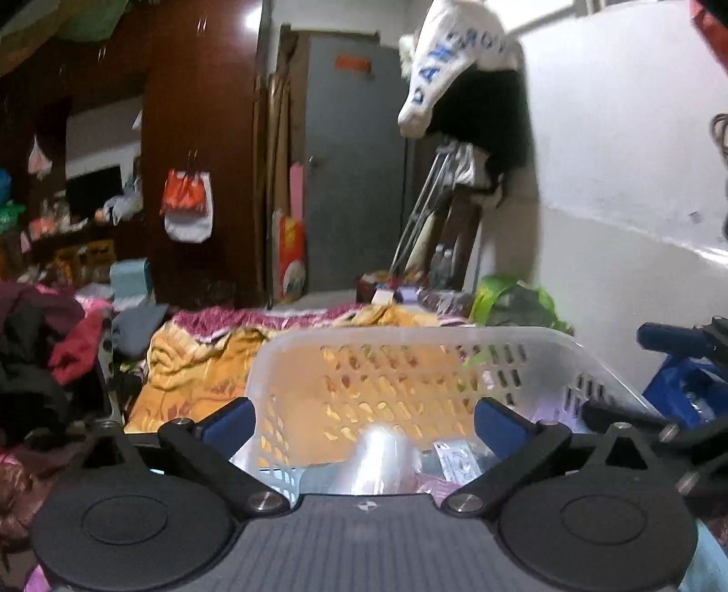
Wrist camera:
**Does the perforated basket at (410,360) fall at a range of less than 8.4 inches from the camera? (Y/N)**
N

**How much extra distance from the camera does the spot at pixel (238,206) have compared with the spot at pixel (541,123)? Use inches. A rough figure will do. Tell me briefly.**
Roughly 40 inches.

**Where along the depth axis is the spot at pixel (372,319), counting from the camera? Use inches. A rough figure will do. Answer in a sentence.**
It's about 43 inches away.

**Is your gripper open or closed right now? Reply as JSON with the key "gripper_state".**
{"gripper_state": "open"}

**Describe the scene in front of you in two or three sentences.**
I'm in a cluttered indoor room, with a translucent plastic container with slotted sides just ahead of my gripper. Behind it are yellow and dark pink fabrics, and bags and other household items are piled around. At the back there is a grey door beside dark brown wood panelling, with a white wall on the right.

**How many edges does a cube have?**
A cube has twelve edges.

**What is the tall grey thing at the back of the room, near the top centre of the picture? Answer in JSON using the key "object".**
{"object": "door"}

